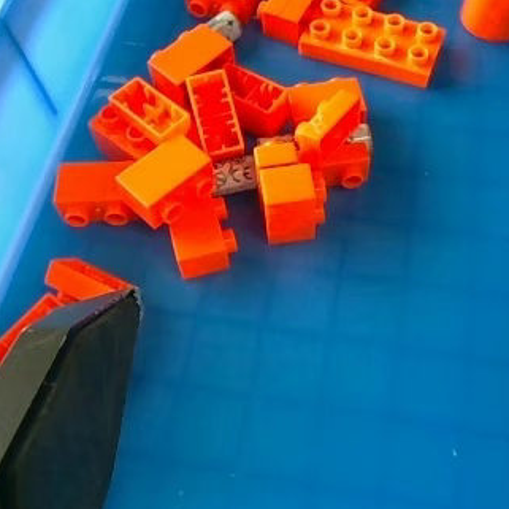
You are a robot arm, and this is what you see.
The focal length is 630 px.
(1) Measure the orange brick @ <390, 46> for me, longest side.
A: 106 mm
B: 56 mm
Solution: B: 56 mm
